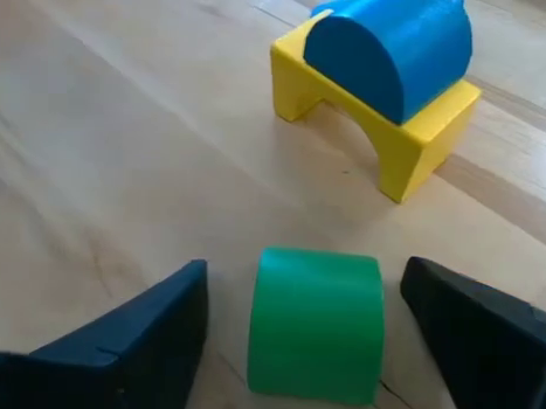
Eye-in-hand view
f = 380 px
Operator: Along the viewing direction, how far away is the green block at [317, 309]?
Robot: about 7.9cm
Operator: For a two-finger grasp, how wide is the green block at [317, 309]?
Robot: about 2.7cm
